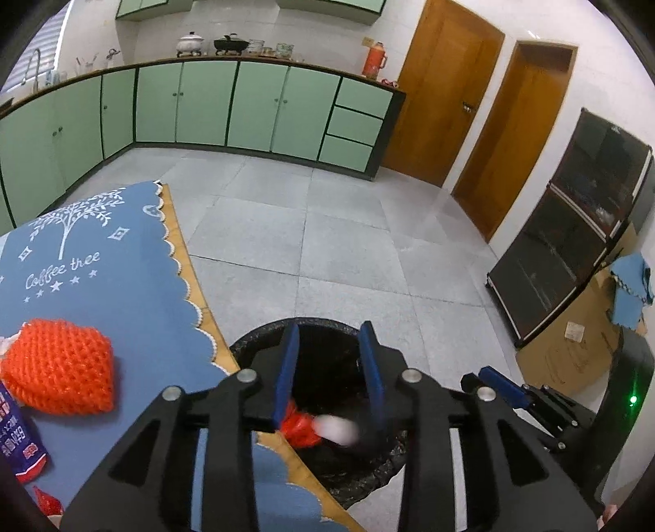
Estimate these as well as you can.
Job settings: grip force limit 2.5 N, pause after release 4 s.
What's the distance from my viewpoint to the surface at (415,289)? approximately 112.2cm
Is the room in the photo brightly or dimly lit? Brightly lit
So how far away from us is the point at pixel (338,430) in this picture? approximately 46.1cm
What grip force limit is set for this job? The grip force limit is 2.5 N.
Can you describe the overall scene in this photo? A kitchen with green cabinets, a grey tiled floor and two brown wooden doors is seen from above a table with a blue cloth. Black gripper arms with blue strips reach in from the bottom, over a black-lined container with red and white items inside. An orange textured object and a purple packet are on the table at the left.
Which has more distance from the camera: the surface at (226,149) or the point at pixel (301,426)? the surface at (226,149)
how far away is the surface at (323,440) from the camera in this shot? approximately 45.1cm
